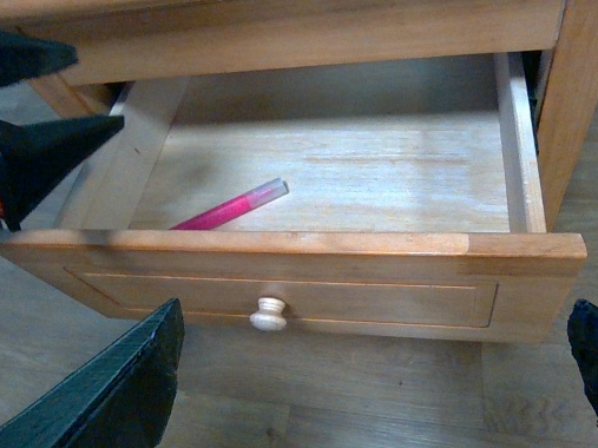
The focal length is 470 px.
1. How far should I advance the hand so its fingertips are level with the pink marker (centimetres)? A rough figure will do. Answer in JSON.
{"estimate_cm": 28}
2. How far should I advance the hand so its fingertips are level with the open drawer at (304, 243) (centimetres)? A rough figure will do. Answer in JSON.
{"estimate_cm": 14}
3. aligned with the open drawer within 4 centimetres? Answer in JSON.
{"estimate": false}
4. Sideways, where's the pink marker compared to the fingertips (centimetres)? A rough figure will do. Answer in JSON. Use signs: + is right.
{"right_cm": -9}
